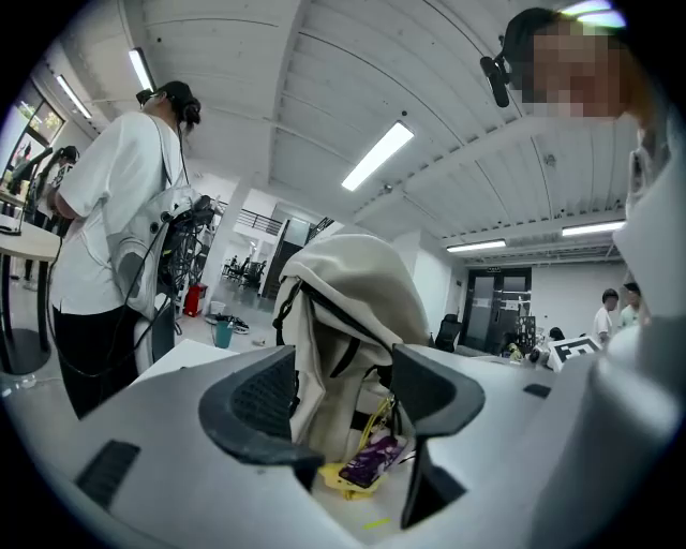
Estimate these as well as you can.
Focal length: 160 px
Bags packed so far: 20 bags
Query: Say which is more distant from the camera: pixel <408, 216> or pixel <381, 265>.
Result: Pixel <408, 216>.
Query: Check: the backpack at <355, 291> nearer than 270 mm to camera?
Result: Yes.
Query: If I'm looking through this camera, how far away is pixel <302, 158> in mm?
Result: Around 2184 mm.
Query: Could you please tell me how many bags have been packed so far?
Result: 20 bags
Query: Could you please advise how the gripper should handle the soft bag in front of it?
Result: Grip a gathered fold of the fabric or a strap firmly, and lift slowly so the hanging charms don't snag.
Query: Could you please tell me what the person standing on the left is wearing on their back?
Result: The person on the left is wearing a backpack with cables on it.
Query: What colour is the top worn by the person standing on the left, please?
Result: White
